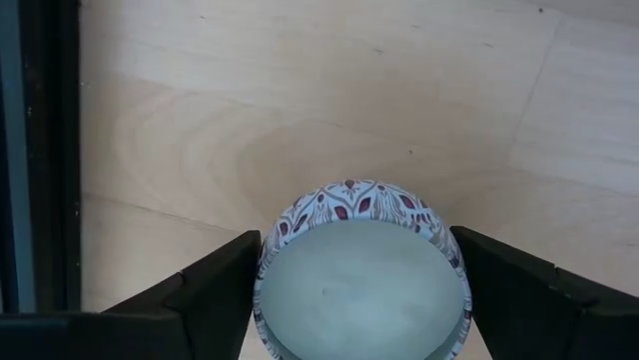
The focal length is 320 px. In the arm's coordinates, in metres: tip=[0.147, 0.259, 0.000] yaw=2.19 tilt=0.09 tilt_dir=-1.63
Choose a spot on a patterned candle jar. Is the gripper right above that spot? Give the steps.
Patterned candle jar: at (362, 296)
Where the gripper would land: (351, 239)
Error right in the picture ≈ 0.003 m
Error up in the picture ≈ -0.007 m
Picture right, in the arm's axes = (cos(yaw), sin(yaw)) = (cos(2.19), sin(2.19)) = (-0.580, 0.814)
Picture up, in the arm's axes = (-sin(yaw), cos(yaw)) = (-0.814, -0.580)
Move = error right × picture right + error up × picture up = 0.003 × (-0.580, 0.814) + (-0.007) × (-0.814, -0.580) = (0.004, 0.007) m
Goal = tip + move = (0.147, 0.259) + (0.004, 0.007) = (0.151, 0.266) m
Distance to move = √(0.004² + 0.007²) = 0.008 m
Lined up (within 0.02 m)? 0.008 < 0.02, so yes
